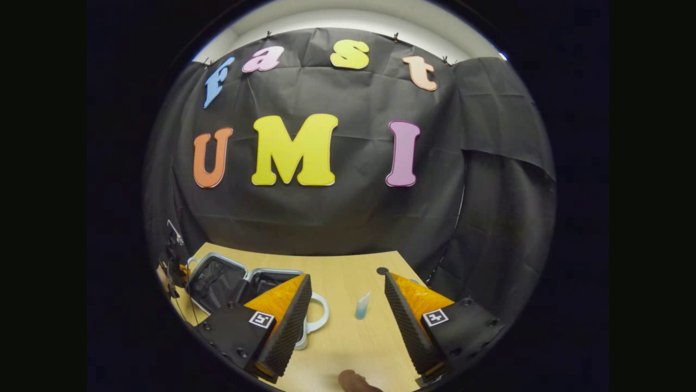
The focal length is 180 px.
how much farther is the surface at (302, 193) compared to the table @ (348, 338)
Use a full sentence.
How much farther the surface at (302, 193) is than the table @ (348, 338) from the camera: 336 millimetres.

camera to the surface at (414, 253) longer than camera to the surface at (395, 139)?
Yes.

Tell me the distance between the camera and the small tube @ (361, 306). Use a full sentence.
The small tube @ (361, 306) has a depth from the camera of 427 millimetres.

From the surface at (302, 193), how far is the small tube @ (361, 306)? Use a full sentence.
Going straight from the surface at (302, 193) to the small tube @ (361, 306) covers 542 millimetres.

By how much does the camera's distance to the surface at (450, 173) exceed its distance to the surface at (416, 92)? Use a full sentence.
Subtracting the depth of the surface at (416, 92) from that of the surface at (450, 173) gives 182 millimetres.

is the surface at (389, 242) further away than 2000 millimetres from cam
No.

